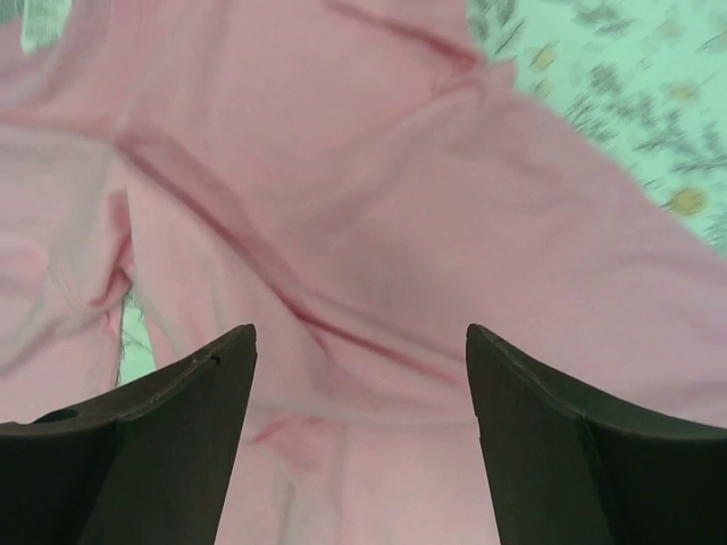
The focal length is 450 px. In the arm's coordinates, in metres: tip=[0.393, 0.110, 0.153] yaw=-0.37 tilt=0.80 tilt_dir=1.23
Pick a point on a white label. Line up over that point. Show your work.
White label: pixel (51, 16)
Spot straight below the gripper: (368, 292)
Gap right in the image ~ -0.199 m
Gap up in the image ~ 0.174 m
Image right, in the arm's axes = (cos(yaw), sin(yaw)) = (cos(-0.37), sin(-0.37)) = (0.932, -0.362)
Image up, in the arm's axes = (-sin(yaw), cos(yaw)) = (0.362, 0.932)
Move = gap right * image right + gap up * image up = -0.199 * (0.932, -0.362) + 0.174 * (0.362, 0.932) = (-0.122, 0.234) m
Target = tip + move = (0.393, 0.110) + (-0.122, 0.234) = (0.271, 0.344) m
Length of the move = sqrt((-0.122)**2 + 0.234**2) = 0.264 m
Lined up before moving (within 0.02 m)? 0.264 >= 0.02, so no
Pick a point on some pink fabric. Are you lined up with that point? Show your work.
Pink fabric: pixel (319, 175)
Spot straight below the gripper: (368, 292)
Gap right in the image ~ -0.031 m
Gap up in the image ~ 0.074 m
Image right, in the arm's axes = (cos(yaw), sin(yaw)) = (cos(-0.37), sin(-0.37)) = (0.932, -0.362)
Image up, in the arm's axes = (-sin(yaw), cos(yaw)) = (0.362, 0.932)
Move = gap right * image right + gap up * image up = -0.031 * (0.932, -0.362) + 0.074 * (0.362, 0.932) = (-0.002, 0.080) m
Target = tip + move = (0.393, 0.110) + (-0.002, 0.080) = (0.391, 0.190) m
Length of the move = sqrt((-0.002)**2 + 0.080**2) = 0.080 m
Lined up (within 0.02 m)? 0.080 >= 0.02, so no
